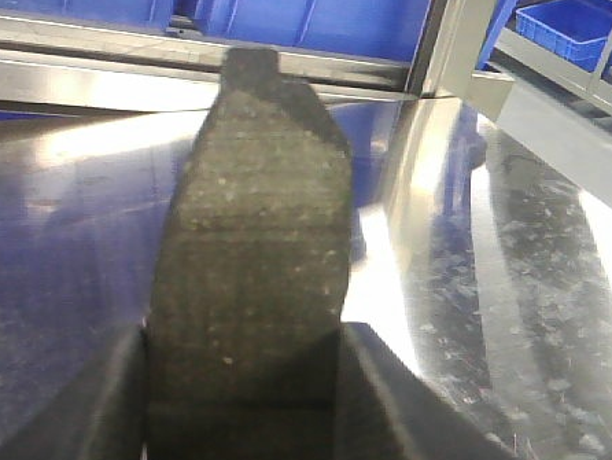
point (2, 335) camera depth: 16.1 in
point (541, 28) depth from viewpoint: 117.2 in
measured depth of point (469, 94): 37.1 in
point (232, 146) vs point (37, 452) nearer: point (37, 452)
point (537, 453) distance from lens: 16.4 in
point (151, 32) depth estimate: 27.1 in
